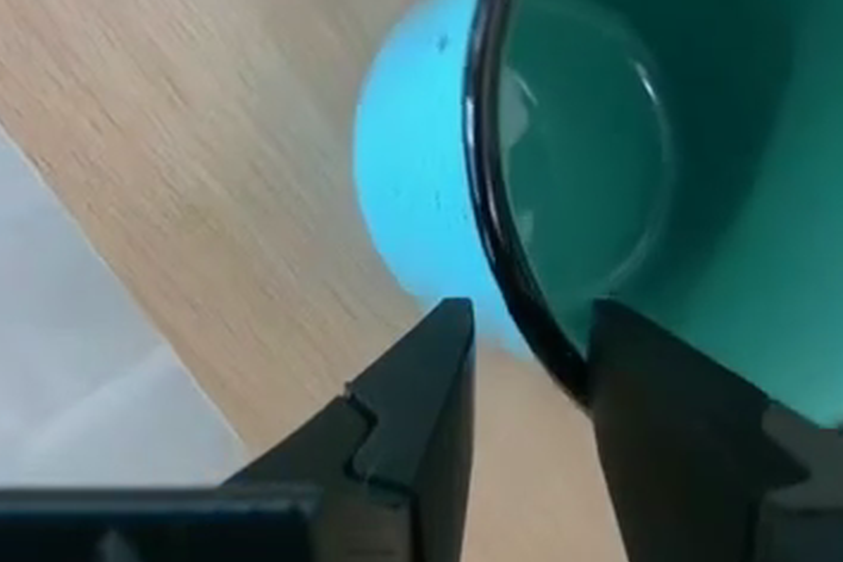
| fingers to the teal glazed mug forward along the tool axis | 103 mm. |
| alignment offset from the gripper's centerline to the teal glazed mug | 48 mm to the right / 3 mm up. |
